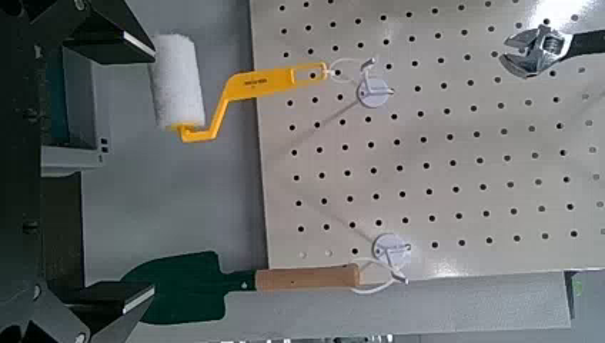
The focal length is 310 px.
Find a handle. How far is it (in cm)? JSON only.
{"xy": [338, 276], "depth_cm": 26.2}
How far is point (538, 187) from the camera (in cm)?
32.8
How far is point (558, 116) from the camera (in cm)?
33.0
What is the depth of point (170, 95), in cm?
26.1
